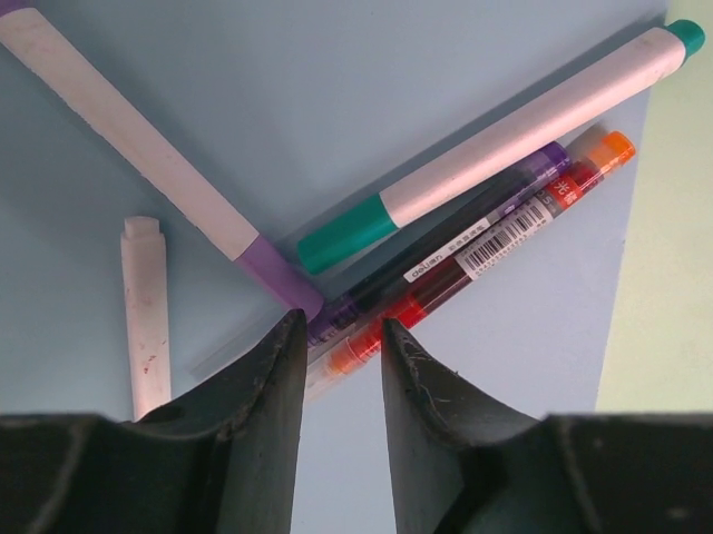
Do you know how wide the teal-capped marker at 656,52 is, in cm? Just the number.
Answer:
1.2
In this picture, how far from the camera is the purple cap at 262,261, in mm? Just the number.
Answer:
149
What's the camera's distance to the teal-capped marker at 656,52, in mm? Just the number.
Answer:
124
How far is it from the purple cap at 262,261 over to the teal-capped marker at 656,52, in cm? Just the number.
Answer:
12.3
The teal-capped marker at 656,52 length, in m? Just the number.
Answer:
0.124
